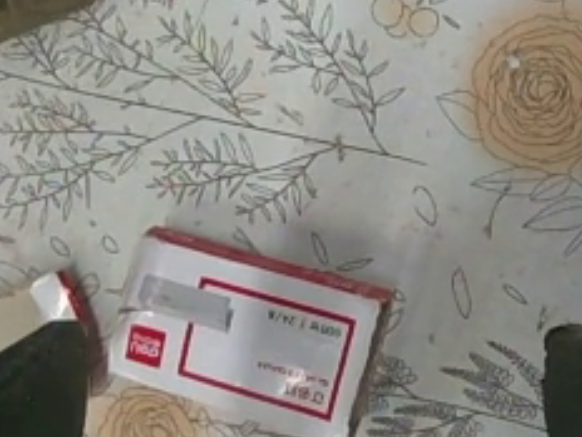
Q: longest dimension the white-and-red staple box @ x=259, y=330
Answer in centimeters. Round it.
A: approx. 7 cm
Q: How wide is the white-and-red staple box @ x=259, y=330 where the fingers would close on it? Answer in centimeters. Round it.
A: approx. 4 cm
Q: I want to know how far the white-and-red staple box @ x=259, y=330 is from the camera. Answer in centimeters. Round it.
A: approx. 25 cm
